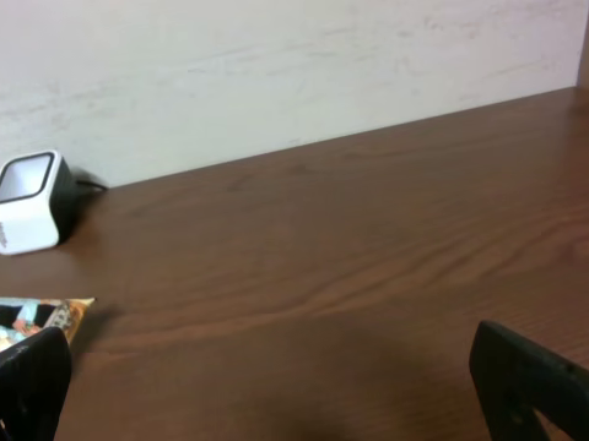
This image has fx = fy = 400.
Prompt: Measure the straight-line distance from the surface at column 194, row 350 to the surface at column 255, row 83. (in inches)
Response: Approx. 15.1 inches.

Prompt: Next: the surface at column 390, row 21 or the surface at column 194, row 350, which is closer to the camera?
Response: The surface at column 194, row 350.

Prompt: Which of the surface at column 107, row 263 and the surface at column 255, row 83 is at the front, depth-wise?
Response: The surface at column 107, row 263.

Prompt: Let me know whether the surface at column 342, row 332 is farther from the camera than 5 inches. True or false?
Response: True.

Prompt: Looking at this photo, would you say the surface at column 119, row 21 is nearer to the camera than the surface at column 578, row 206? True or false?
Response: False.

